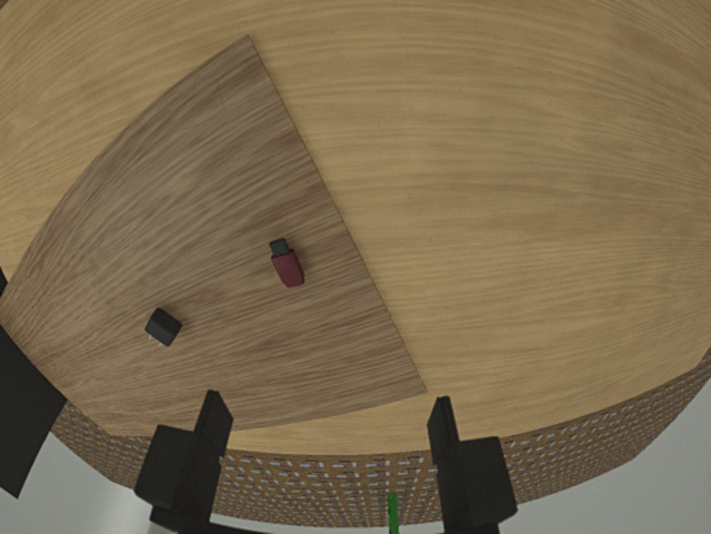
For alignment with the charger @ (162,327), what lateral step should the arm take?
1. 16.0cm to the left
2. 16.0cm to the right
1. 16.0cm to the left
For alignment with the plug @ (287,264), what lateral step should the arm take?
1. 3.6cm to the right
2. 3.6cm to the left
2. 3.6cm to the left
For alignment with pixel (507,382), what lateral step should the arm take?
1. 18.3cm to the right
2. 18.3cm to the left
1. 18.3cm to the right
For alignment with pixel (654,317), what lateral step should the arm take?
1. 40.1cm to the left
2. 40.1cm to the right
2. 40.1cm to the right
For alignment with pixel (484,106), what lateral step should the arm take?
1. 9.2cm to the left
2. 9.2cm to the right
2. 9.2cm to the right
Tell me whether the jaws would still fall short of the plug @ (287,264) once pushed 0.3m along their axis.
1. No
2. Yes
1. No
